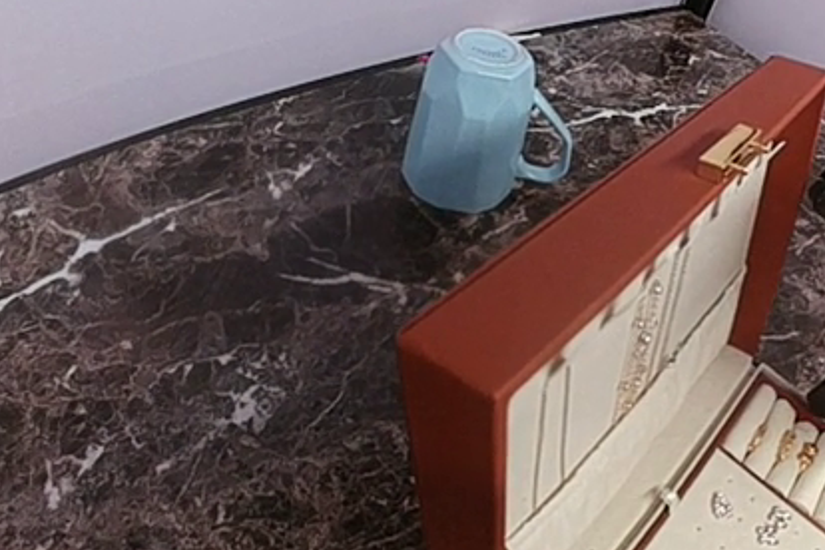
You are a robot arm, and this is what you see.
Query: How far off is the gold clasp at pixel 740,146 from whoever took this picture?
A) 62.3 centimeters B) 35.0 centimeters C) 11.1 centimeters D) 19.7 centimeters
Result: D)
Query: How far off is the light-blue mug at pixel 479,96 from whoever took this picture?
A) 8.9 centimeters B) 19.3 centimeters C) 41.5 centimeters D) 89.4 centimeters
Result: C)
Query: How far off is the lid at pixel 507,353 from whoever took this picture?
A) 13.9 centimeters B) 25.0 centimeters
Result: A)
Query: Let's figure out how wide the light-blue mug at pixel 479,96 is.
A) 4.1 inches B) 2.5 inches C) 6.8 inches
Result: A)
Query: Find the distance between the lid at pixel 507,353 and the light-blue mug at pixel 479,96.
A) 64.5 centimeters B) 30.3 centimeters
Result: B)
